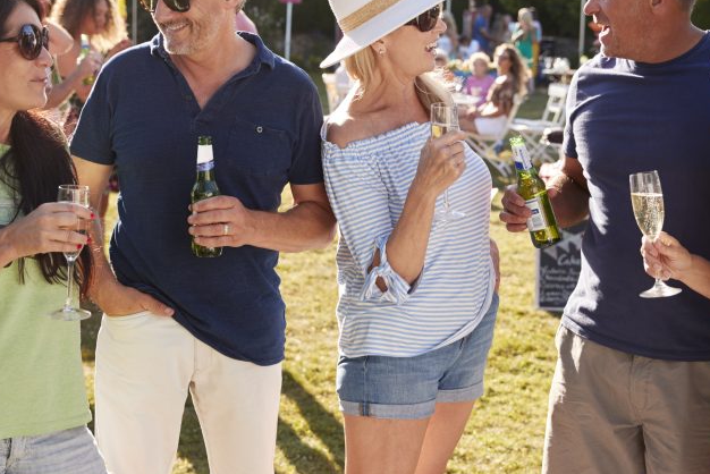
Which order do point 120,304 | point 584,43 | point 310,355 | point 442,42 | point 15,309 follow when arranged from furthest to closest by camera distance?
point 584,43 → point 442,42 → point 310,355 → point 120,304 → point 15,309

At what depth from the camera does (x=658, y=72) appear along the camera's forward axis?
9.38 ft

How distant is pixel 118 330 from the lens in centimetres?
282

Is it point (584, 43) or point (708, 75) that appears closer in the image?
point (708, 75)

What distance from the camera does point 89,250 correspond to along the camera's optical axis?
256cm

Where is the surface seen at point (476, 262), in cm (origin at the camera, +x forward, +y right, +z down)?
(267, 32, 7)

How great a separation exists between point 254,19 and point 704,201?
22.9 meters

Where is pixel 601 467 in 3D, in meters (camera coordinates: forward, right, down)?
(2.93, 0.72, 0.67)

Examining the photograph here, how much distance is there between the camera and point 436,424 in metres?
2.75

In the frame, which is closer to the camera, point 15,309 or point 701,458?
point 15,309

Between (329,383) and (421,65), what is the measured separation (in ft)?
11.0

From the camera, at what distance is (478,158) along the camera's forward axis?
2839 mm

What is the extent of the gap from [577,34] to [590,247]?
3092 cm

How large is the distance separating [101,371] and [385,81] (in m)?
1.16

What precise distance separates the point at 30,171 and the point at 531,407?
3707 mm

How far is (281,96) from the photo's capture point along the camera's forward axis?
2.85 m

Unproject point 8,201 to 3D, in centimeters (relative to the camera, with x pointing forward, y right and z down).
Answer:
(230, -78, -8)

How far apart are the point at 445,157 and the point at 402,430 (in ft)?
2.31

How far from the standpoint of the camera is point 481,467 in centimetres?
473

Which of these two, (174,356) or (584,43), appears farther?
(584,43)

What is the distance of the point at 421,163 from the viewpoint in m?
2.39

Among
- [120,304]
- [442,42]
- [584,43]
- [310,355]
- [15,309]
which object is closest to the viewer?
[15,309]

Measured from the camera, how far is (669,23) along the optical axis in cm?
285
